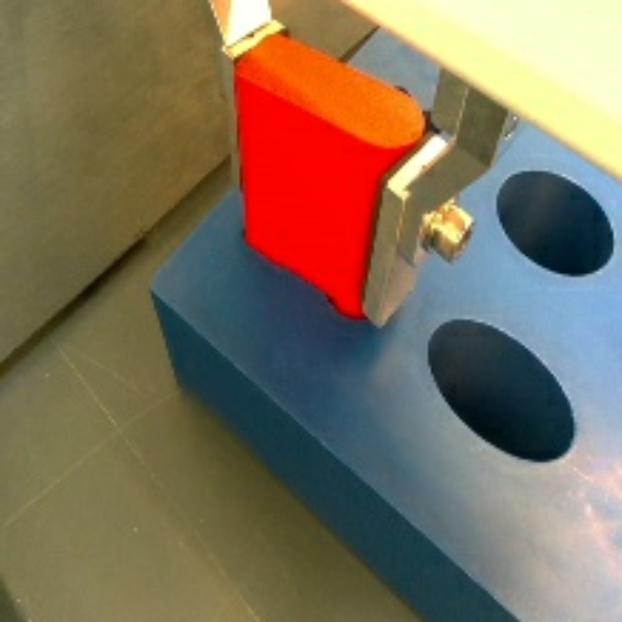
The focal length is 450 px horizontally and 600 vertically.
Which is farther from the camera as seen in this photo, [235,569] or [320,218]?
[235,569]

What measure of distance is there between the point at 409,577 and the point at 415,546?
2.0 centimetres

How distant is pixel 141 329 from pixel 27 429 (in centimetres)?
5.6

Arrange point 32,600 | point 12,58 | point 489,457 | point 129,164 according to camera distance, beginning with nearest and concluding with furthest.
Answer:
point 489,457, point 32,600, point 12,58, point 129,164

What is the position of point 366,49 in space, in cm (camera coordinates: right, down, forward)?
(2.9, -10.2, 23.5)

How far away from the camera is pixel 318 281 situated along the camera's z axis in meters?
0.146

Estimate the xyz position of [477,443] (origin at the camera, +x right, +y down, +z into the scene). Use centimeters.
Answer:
(4.8, 2.9, 13.1)

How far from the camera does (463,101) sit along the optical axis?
0.093m

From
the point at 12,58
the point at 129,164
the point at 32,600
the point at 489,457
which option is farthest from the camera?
the point at 129,164

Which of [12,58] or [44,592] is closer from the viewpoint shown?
[44,592]

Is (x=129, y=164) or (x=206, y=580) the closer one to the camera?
(x=206, y=580)

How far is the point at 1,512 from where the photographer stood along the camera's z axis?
0.531 feet

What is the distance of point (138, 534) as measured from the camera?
16.1 cm

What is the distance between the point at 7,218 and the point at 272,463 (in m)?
0.139

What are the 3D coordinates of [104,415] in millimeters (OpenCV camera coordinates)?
(-87, 33, 183)

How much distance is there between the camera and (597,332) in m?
0.150

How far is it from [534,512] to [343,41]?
0.850 ft

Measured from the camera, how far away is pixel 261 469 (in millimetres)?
175

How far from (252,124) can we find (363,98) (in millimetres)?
32

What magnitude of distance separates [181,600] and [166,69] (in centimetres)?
18.9

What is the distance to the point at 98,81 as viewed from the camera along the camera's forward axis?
0.682 feet

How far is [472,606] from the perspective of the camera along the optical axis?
0.123 metres

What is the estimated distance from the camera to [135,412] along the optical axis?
184mm
